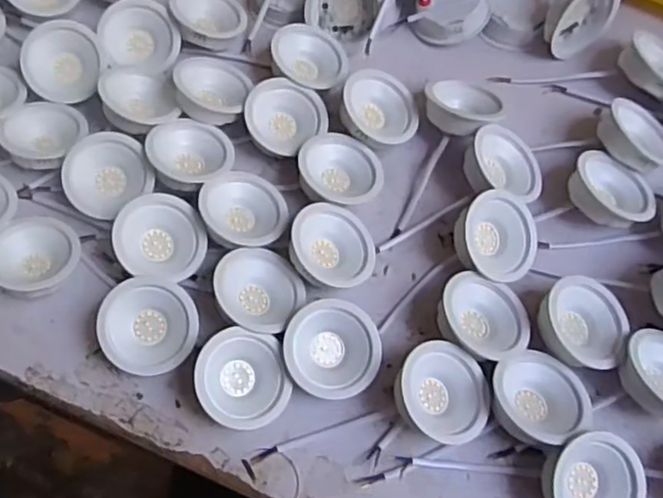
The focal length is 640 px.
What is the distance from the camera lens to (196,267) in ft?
1.635

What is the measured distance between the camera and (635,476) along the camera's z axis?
0.469m

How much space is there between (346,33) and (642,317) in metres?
0.361

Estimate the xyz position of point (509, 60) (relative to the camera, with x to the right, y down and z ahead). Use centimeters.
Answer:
(16.7, -17.9, 64.0)

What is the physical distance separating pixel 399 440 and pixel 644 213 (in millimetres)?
275

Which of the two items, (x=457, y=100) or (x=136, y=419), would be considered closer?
(x=136, y=419)

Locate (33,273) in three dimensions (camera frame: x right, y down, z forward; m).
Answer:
(-0.239, 0.019, 0.491)

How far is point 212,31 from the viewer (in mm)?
609

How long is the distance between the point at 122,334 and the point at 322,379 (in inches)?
6.07

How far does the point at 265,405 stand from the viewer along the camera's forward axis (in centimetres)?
46.4

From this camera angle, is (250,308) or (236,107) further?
(236,107)

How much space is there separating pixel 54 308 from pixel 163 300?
0.094 m

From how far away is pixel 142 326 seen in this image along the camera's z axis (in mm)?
479

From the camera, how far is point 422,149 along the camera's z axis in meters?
0.585

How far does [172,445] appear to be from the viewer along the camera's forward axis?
0.461m

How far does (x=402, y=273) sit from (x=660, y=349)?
0.664ft

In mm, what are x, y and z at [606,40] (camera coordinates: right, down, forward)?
(254, -193, 637)

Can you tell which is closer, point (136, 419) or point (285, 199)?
point (136, 419)

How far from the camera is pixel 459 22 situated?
2.027 ft

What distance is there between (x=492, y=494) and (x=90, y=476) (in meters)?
0.914

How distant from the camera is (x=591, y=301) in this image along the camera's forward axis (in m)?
0.525
